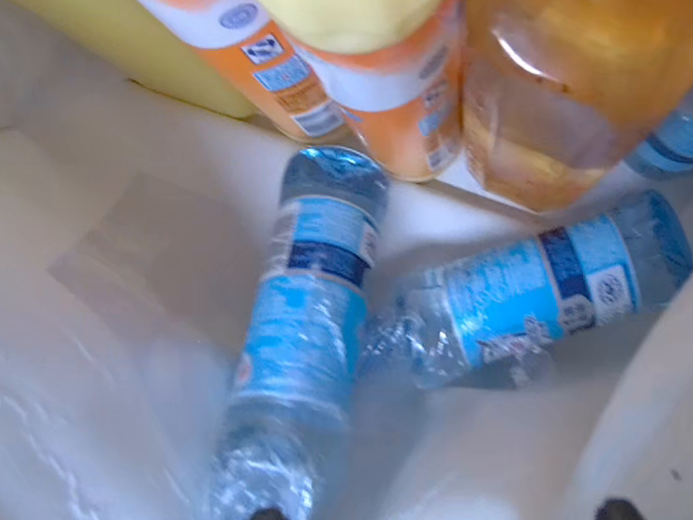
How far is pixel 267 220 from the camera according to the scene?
1.068 feet

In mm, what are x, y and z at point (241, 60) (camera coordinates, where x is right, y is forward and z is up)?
(-33, 207, 62)

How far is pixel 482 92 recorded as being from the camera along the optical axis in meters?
0.181

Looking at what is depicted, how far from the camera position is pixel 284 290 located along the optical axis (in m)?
0.259

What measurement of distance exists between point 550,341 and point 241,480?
135 mm

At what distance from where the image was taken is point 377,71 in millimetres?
154

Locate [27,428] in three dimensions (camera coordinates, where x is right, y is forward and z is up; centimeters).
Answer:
(-8.7, 19.8, -4.3)

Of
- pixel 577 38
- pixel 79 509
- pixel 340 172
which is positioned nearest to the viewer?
pixel 577 38

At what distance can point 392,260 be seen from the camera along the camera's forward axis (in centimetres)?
30.8

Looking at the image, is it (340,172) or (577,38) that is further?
(340,172)

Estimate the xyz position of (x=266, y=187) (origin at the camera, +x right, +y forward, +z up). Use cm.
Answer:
(-3.8, 32.6, 3.6)

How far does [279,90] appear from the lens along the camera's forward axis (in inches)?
9.30

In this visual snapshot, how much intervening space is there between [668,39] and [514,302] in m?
0.148

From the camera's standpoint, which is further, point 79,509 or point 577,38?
point 79,509

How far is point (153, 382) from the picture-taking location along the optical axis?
24.0 cm

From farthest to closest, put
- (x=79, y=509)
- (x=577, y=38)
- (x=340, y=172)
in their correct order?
(x=340, y=172) → (x=79, y=509) → (x=577, y=38)

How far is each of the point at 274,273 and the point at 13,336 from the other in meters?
0.092

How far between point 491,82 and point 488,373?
14.6cm

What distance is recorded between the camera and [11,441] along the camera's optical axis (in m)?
0.194

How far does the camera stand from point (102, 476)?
0.210 meters

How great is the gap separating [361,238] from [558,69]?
0.147m

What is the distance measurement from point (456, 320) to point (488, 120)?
9.6 cm
